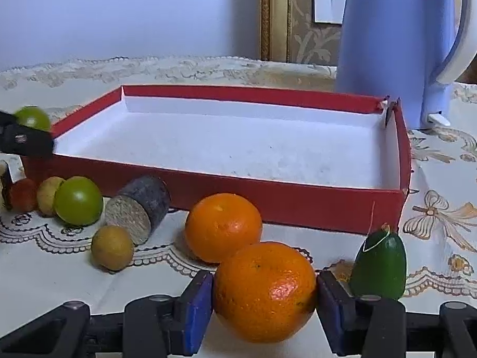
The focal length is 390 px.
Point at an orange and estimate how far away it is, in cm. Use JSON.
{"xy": [264, 286], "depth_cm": 12.7}
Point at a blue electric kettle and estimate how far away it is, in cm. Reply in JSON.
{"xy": [400, 47], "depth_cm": 38.4}
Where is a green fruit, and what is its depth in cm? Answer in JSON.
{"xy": [379, 270], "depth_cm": 19.1}
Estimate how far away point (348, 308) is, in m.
0.10
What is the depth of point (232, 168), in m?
0.33
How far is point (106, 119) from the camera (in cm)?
42.1
